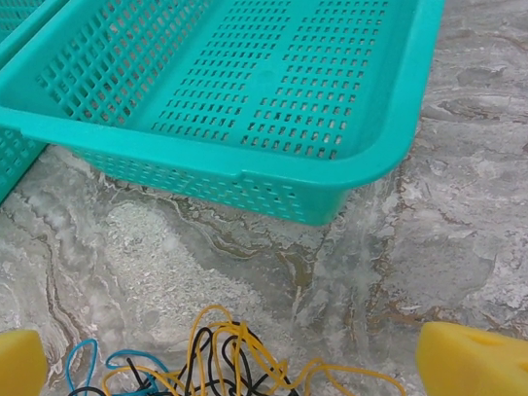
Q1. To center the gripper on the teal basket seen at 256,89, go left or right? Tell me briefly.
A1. The teal basket seen at 256,89 is positioned to the gripper's right.

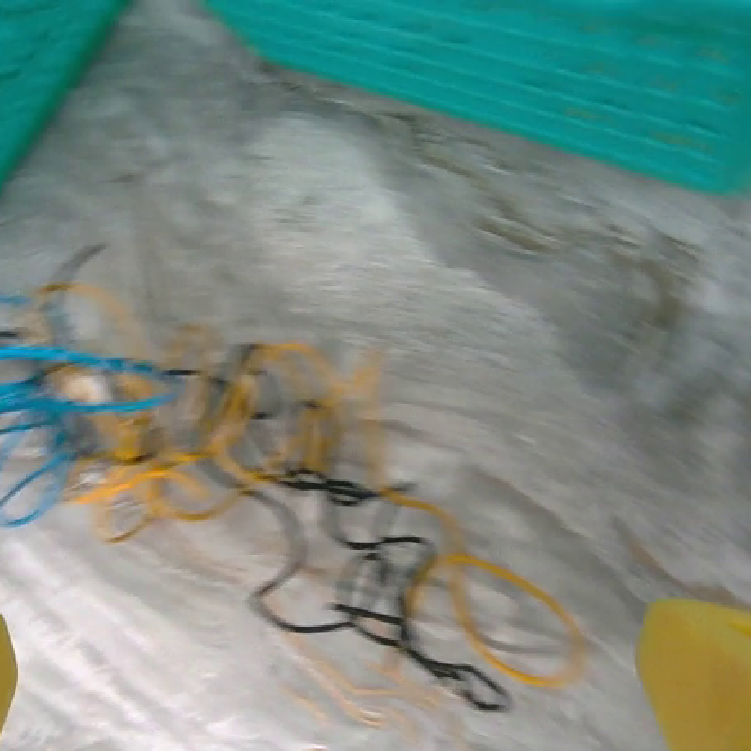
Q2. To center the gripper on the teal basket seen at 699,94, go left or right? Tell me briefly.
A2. The teal basket seen at 699,94 is positioned to the gripper's right.

